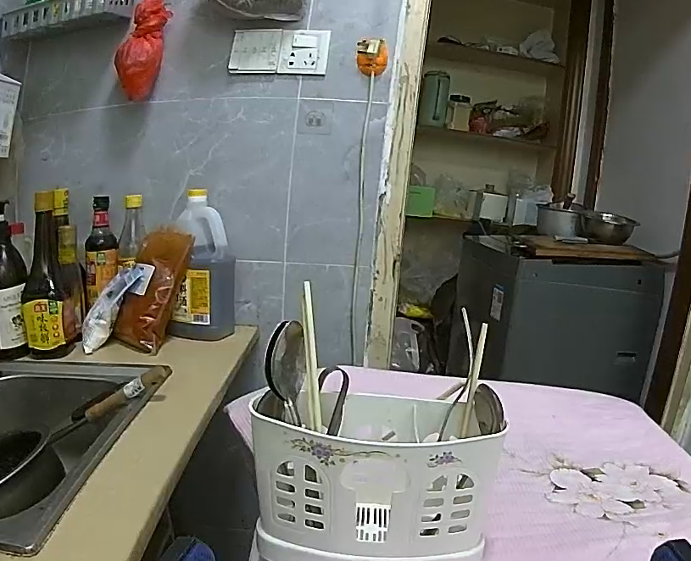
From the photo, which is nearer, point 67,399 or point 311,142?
point 67,399

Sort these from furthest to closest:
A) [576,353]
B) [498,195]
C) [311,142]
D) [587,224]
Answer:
[498,195] > [587,224] > [576,353] > [311,142]

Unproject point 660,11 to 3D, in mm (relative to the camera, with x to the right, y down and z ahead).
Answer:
(1000, -1008, 1398)

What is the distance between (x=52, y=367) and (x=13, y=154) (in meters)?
0.449

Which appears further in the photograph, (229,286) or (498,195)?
(498,195)

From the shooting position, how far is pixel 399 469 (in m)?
0.328

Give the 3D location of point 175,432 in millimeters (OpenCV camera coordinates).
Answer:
(-196, 161, 551)

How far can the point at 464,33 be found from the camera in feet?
6.932

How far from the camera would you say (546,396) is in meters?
0.674

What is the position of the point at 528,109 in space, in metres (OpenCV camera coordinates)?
(0.771, -0.794, 2.151)

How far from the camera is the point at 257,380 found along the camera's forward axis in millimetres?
978

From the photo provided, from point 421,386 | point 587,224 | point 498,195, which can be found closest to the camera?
point 421,386

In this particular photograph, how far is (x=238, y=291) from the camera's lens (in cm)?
95.0

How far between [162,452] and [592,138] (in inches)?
79.27

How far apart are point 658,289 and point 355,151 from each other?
3.292 ft

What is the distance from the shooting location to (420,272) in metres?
2.185

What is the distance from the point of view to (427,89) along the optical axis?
2.109 m

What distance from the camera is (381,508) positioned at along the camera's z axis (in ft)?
1.108

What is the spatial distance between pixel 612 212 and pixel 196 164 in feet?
4.906

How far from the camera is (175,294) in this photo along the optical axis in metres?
0.836

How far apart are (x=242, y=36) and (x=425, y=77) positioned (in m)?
1.420

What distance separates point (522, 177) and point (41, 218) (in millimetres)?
1971

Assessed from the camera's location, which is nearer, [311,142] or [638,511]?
[638,511]
